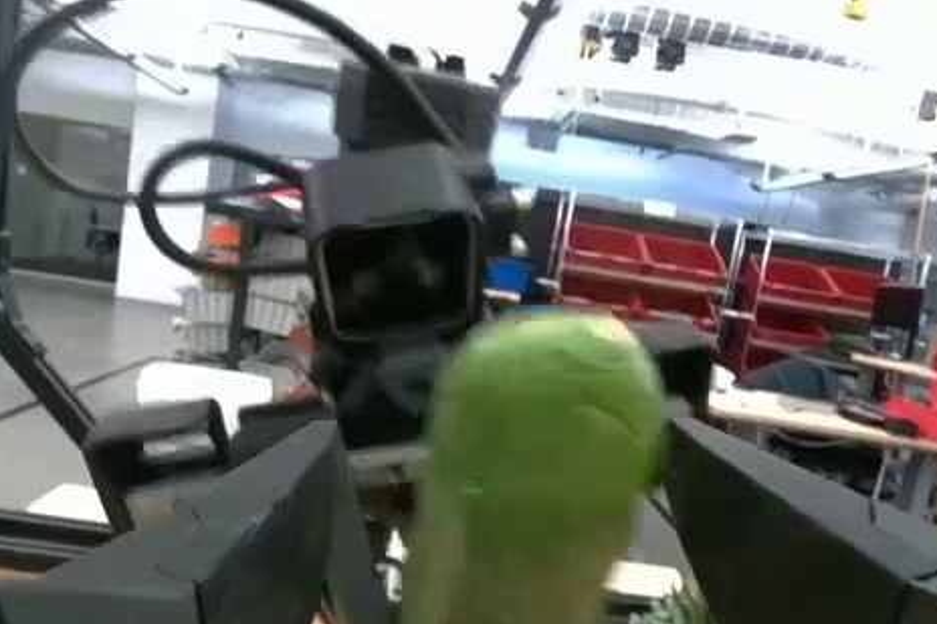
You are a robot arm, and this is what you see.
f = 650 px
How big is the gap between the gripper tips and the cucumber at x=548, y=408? approx. 1.9 cm
